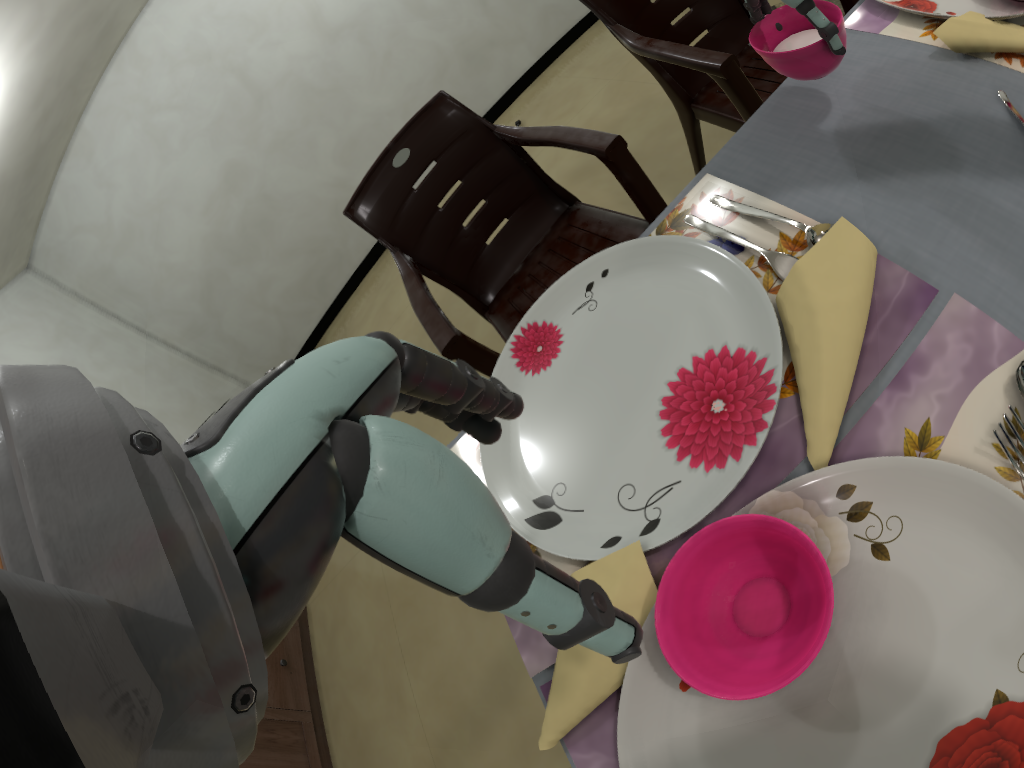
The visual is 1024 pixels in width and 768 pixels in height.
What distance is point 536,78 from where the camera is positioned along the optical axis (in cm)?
302.8

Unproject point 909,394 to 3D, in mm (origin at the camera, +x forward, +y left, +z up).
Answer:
(227, -259, -7)

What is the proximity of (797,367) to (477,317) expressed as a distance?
6.049ft

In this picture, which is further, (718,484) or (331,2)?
(331,2)

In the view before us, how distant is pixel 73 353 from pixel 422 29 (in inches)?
132.48

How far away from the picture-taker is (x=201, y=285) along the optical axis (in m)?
3.038

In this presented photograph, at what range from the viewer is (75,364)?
7.347ft

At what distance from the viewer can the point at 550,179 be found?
3.770 ft

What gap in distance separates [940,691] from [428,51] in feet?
12.015

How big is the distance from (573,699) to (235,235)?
3.647 meters

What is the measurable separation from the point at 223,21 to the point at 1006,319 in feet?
12.274

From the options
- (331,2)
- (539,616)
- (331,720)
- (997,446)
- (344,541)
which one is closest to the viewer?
(539,616)

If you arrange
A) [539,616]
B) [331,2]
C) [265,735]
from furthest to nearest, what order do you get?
[331,2], [265,735], [539,616]

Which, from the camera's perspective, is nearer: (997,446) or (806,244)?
(997,446)

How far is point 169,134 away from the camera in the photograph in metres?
2.311

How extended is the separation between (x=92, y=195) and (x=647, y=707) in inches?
161.09

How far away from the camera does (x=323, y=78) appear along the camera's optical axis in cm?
254.4

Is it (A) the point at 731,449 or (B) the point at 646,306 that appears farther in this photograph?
(B) the point at 646,306

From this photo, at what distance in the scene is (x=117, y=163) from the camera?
223.3 cm

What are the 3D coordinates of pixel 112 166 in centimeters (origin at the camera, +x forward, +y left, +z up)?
(222.4, 287.2, 156.3)

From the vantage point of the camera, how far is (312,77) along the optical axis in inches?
98.83

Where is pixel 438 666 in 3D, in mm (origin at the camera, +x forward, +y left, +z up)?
(1354, 246, -945)

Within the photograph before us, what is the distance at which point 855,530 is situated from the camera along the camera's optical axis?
22.0cm
